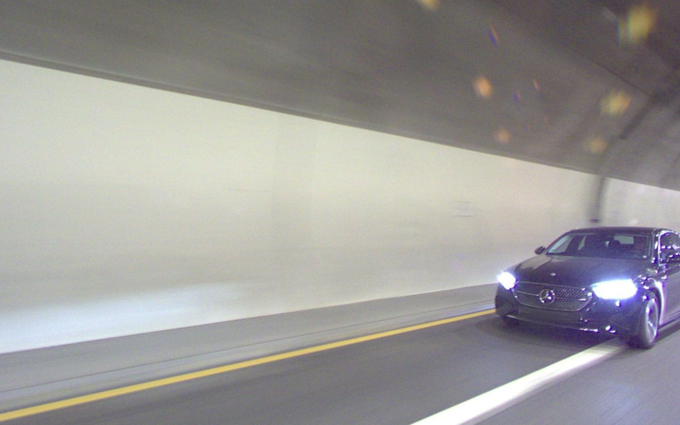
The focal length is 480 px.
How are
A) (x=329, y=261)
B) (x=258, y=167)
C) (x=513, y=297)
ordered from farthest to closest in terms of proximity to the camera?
(x=329, y=261)
(x=258, y=167)
(x=513, y=297)

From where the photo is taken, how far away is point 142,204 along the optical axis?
19.7 ft

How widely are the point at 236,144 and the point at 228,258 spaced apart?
1594 mm

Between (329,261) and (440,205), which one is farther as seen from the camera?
(440,205)

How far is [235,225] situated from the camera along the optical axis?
694cm

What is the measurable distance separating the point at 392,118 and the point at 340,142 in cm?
128

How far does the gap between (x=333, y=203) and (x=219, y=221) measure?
7.33ft

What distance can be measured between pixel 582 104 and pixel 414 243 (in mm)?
6912

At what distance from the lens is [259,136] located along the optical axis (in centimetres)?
718

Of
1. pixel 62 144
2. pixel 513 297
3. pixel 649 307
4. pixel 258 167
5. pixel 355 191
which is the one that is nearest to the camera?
pixel 62 144

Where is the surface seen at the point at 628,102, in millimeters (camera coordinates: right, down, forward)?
(8482, -3111, 14600)

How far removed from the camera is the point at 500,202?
40.0 ft

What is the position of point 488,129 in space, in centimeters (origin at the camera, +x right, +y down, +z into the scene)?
(338, -182, 1116)

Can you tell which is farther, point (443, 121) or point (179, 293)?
point (443, 121)

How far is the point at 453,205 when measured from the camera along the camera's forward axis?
10.8 meters

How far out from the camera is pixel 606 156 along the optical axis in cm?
1596

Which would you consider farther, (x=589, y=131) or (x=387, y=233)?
(x=589, y=131)

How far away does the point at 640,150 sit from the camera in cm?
1768

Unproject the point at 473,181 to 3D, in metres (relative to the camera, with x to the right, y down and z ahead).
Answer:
(3.06, -0.70, 11.23)

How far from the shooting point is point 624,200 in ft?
59.6

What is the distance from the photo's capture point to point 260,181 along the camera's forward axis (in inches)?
287

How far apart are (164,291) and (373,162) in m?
4.50

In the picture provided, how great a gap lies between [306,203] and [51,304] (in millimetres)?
4007
